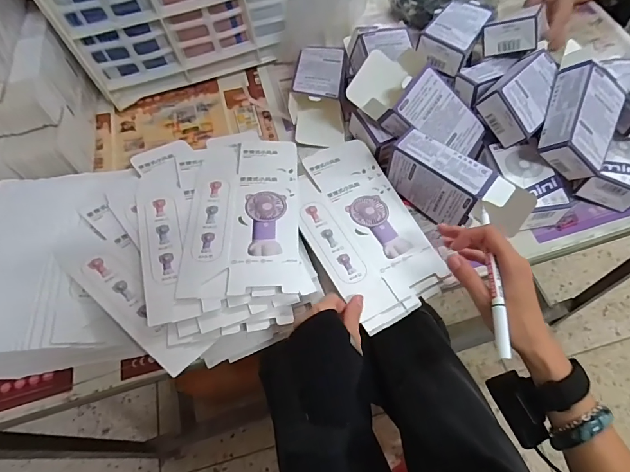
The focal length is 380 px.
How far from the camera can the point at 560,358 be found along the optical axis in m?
0.33

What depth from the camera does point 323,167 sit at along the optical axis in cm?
55.0

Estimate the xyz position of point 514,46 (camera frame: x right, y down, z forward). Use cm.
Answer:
(31.0, -29.1, 56.9)

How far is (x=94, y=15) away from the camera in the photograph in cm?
58.1

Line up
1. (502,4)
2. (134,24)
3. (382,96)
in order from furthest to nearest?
(502,4), (134,24), (382,96)

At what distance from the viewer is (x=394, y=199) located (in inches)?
20.23

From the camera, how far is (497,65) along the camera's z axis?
1.923 ft

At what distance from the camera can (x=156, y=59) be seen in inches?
25.82

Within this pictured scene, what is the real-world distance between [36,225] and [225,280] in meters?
0.25

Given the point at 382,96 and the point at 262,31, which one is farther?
the point at 262,31

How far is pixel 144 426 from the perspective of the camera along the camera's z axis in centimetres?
110.5

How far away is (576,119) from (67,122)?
0.68 metres

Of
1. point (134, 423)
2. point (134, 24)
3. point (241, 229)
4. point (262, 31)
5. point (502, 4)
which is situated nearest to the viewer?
point (241, 229)

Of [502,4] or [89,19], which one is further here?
[502,4]

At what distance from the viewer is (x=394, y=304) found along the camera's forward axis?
0.42m

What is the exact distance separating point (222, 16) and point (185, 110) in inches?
6.34

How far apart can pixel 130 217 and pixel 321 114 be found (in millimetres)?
326

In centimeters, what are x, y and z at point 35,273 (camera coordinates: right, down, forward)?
(-30.6, 4.4, 46.8)

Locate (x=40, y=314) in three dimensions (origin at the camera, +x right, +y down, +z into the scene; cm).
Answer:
(-28.6, 8.5, 44.2)

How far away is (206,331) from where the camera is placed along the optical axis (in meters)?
0.42

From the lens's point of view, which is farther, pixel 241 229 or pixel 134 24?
pixel 134 24

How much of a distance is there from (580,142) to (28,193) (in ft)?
2.33

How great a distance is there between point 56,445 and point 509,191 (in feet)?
2.69
